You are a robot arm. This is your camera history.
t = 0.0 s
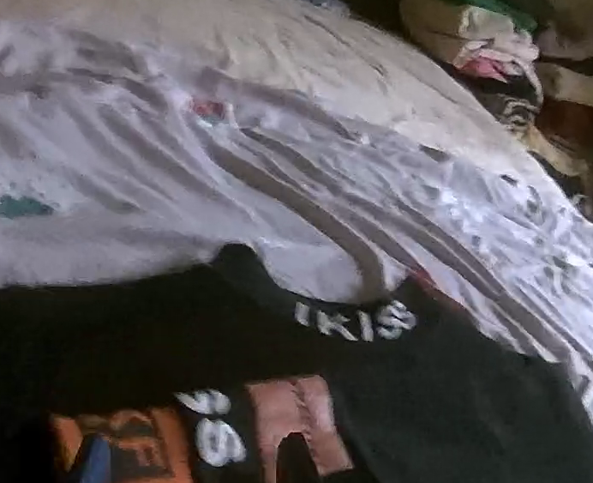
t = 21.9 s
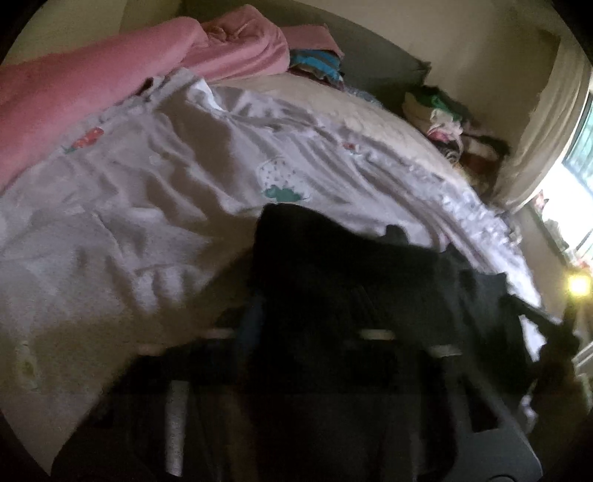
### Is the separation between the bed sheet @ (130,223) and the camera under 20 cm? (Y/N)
Y

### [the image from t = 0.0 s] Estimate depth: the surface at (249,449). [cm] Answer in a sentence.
Along the camera's viewing axis, the surface at (249,449) is 19.5 cm out.

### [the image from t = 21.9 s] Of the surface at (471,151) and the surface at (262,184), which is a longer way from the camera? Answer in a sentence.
Measured from the camera, the farther of the surface at (471,151) and the surface at (262,184) is the surface at (471,151).

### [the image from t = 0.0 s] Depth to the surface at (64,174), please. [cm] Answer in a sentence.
Along the camera's viewing axis, the surface at (64,174) is 29.7 cm out.

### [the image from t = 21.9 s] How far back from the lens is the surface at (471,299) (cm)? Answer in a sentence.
Along the camera's viewing axis, the surface at (471,299) is 17.2 cm out.

